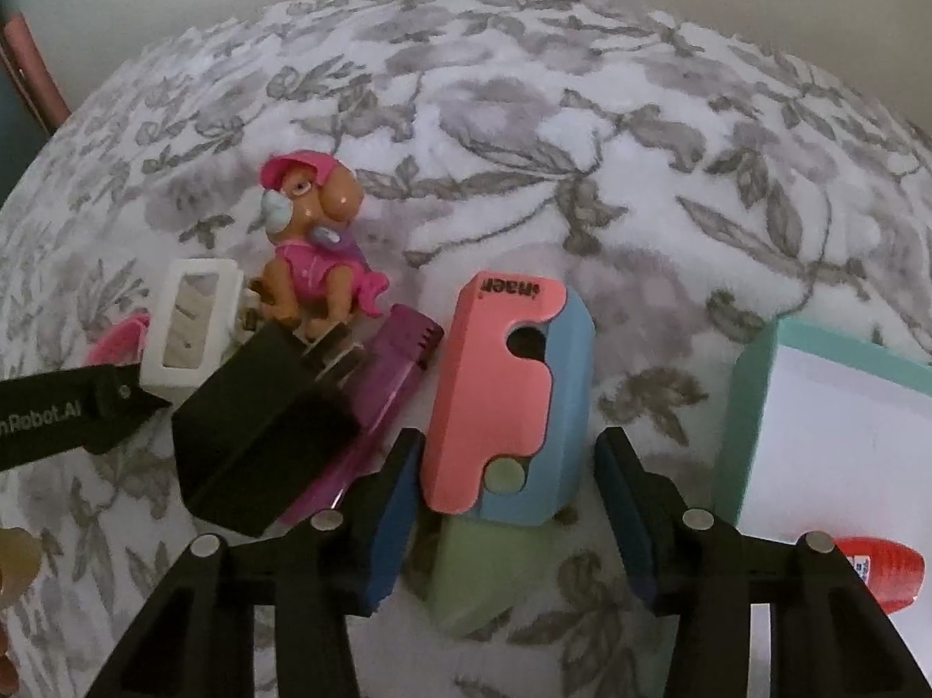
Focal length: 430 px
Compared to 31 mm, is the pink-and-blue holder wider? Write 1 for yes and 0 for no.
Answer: 1
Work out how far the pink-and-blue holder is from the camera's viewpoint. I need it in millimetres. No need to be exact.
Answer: I'd estimate 111 mm.
